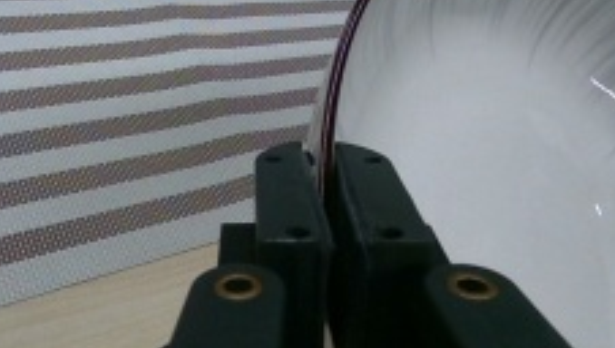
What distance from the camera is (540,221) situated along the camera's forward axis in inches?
7.67

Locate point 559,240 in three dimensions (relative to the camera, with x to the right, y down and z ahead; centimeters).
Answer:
(8.1, 2.1, 19.7)

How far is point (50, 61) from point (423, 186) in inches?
7.31

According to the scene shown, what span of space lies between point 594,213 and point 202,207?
0.15 m

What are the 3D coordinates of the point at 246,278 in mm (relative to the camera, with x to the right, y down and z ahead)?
(-8, 13, 73)

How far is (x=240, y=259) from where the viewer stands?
0.09m

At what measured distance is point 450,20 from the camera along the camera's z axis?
183mm

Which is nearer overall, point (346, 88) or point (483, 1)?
point (346, 88)

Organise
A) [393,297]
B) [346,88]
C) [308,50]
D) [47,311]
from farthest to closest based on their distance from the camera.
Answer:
[308,50] → [47,311] → [346,88] → [393,297]

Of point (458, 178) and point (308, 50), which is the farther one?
point (308, 50)

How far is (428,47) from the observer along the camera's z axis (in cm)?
17.9

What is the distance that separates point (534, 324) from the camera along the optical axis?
0.07 metres

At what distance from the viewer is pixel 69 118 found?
9.88 inches

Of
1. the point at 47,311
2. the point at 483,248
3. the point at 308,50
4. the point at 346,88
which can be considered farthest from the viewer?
the point at 308,50

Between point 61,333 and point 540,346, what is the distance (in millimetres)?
179

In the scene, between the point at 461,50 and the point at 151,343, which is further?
the point at 151,343

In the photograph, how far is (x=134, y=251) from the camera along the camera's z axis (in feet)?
0.75

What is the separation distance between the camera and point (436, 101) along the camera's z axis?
0.18 m

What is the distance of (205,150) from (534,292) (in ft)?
0.50

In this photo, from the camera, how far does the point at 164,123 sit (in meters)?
0.27

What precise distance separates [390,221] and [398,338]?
0.01m

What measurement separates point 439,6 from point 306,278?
0.414 ft

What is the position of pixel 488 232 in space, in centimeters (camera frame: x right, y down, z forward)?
(5.4, 1.8, 18.3)
